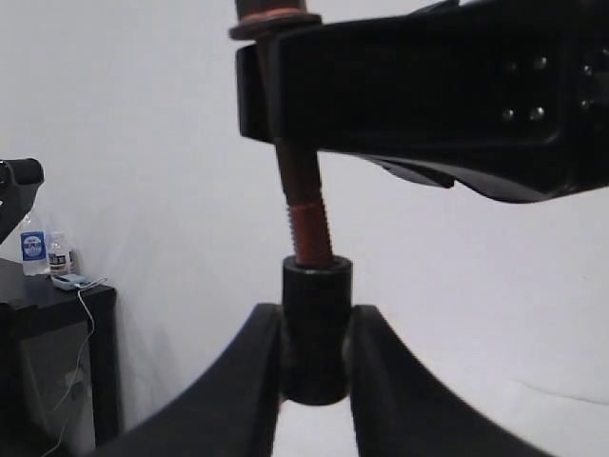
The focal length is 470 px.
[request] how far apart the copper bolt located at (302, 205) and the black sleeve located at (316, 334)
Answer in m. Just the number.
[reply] 0.030
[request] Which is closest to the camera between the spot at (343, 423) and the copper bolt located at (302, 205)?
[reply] copper bolt located at (302, 205)
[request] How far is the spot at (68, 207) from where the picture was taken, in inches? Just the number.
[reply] 58.8
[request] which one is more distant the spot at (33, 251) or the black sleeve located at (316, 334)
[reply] spot at (33, 251)
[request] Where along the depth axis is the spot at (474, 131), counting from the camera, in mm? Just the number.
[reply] 107
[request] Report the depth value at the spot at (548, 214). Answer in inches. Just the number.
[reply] 25.1
